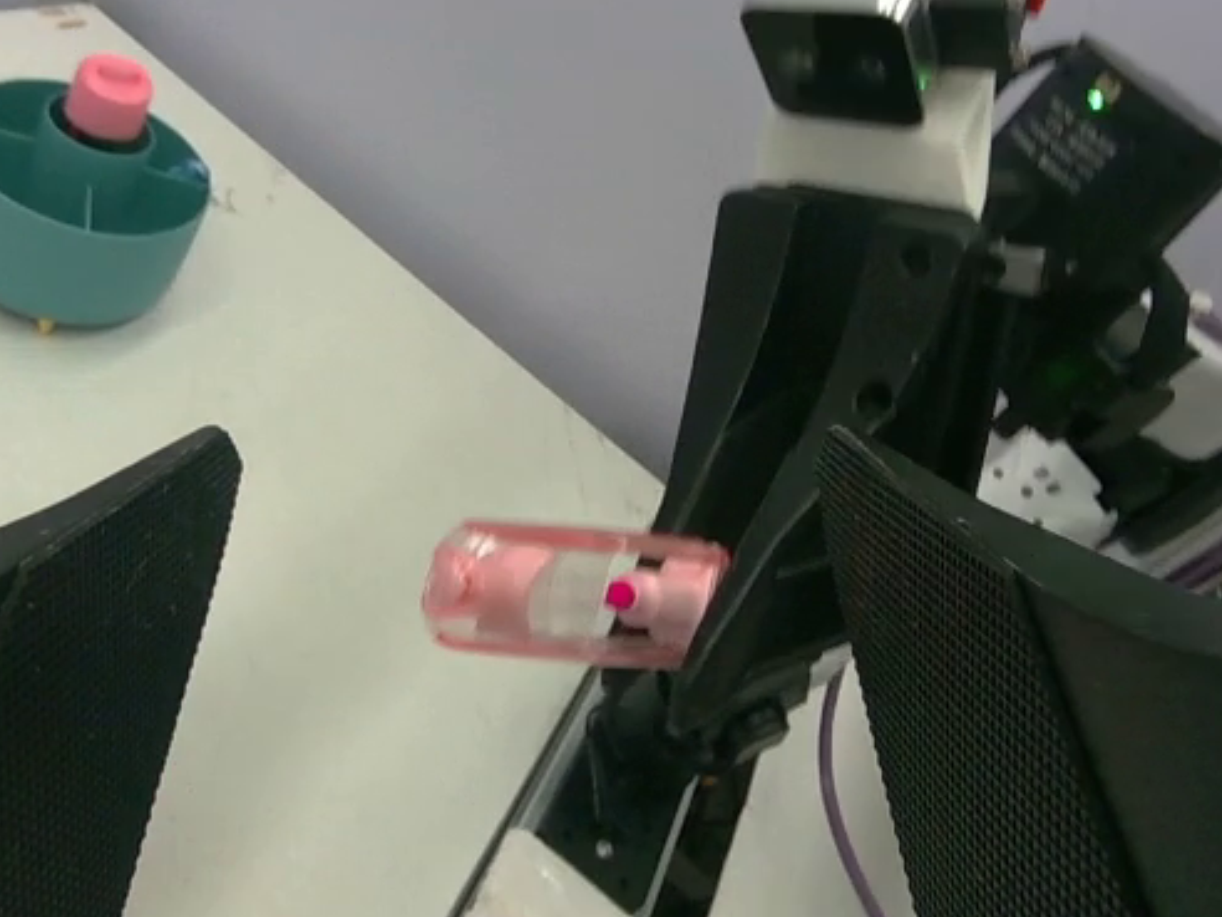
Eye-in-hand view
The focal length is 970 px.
farthest of the pink-capped bottle and the teal organizer: teal organizer
the pink-capped bottle width (real) (centimetres): 2.7
the pink-capped bottle longest visible dimension (centimetres): 5.7
distance the teal organizer @ x=70, y=229 to the pink-capped bottle @ x=535, y=590 (centimetres): 44.5
